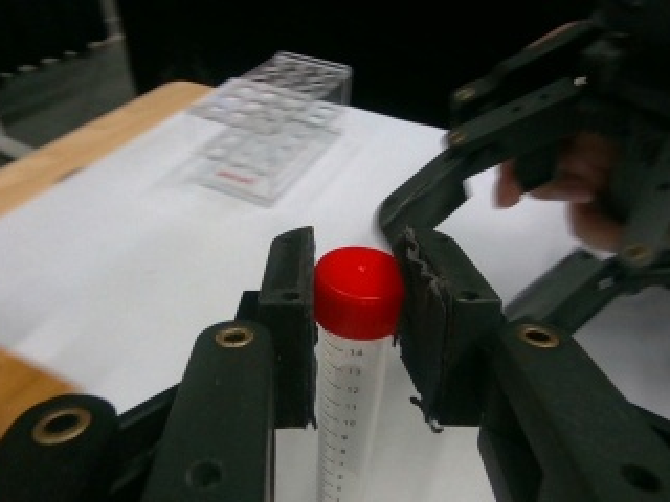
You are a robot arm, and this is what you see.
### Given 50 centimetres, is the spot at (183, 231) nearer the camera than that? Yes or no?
yes

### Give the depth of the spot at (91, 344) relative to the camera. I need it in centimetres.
27.6 centimetres

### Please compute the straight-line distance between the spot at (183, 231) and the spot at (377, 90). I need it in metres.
0.822 metres

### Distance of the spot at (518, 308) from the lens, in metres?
0.135 metres

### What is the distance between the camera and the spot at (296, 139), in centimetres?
43.2 centimetres

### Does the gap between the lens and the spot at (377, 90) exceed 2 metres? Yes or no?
no

